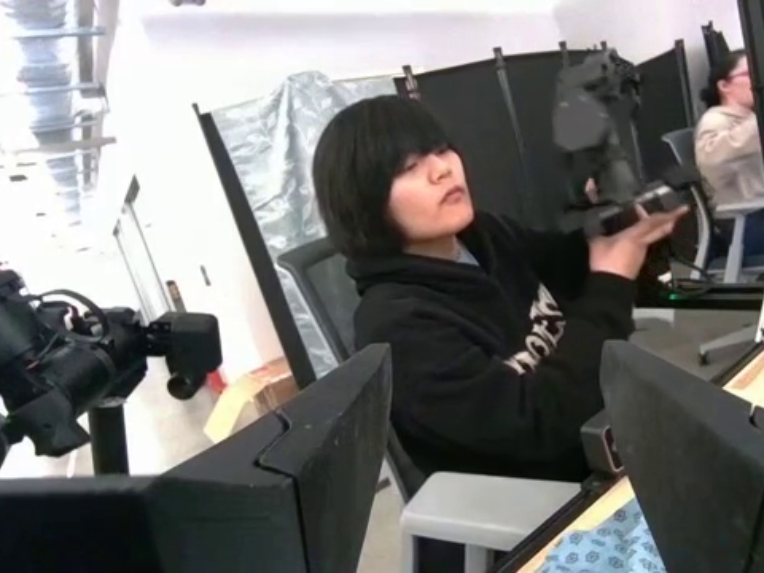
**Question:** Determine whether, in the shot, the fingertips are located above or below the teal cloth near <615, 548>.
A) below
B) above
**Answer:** B

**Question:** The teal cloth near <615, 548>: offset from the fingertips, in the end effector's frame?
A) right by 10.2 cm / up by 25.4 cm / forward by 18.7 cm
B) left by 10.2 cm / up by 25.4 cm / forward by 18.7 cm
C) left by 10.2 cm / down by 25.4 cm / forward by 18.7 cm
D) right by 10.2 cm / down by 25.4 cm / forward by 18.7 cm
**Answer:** D

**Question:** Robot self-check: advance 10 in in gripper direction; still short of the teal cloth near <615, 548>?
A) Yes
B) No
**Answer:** B

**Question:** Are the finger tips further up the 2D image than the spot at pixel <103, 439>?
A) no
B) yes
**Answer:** B

